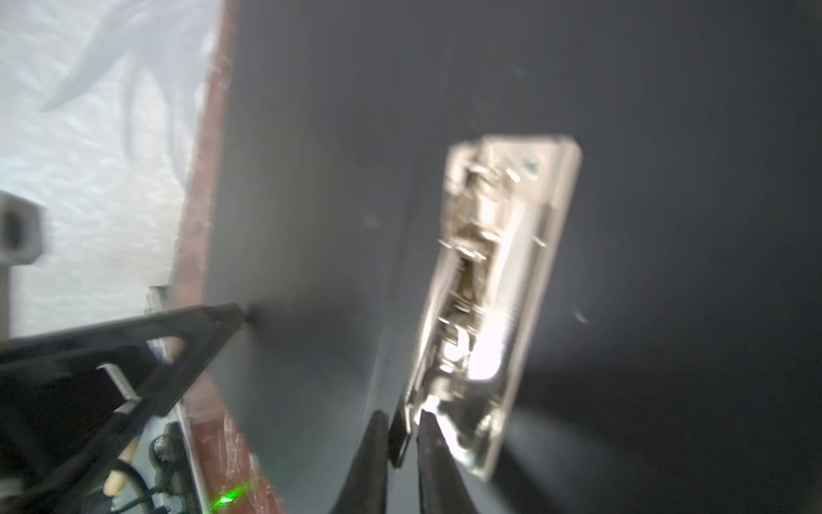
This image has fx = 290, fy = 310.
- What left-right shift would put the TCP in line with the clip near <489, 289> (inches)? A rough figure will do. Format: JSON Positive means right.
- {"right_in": 1}
